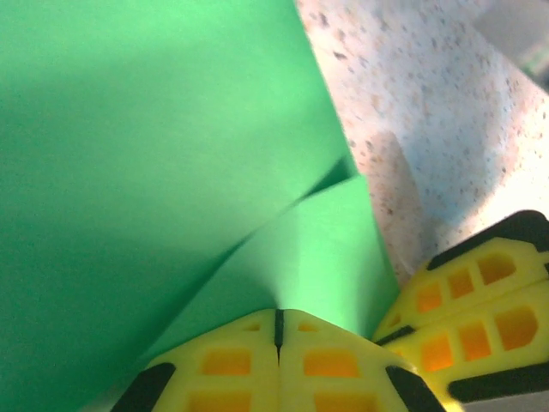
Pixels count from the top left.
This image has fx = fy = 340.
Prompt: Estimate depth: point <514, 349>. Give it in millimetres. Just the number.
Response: 81

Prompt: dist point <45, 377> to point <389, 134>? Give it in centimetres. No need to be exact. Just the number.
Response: 11

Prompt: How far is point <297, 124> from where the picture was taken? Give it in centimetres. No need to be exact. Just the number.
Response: 9

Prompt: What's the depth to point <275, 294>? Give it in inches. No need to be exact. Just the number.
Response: 4

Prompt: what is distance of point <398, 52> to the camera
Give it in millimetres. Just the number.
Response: 106

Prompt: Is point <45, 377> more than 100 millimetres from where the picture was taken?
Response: No

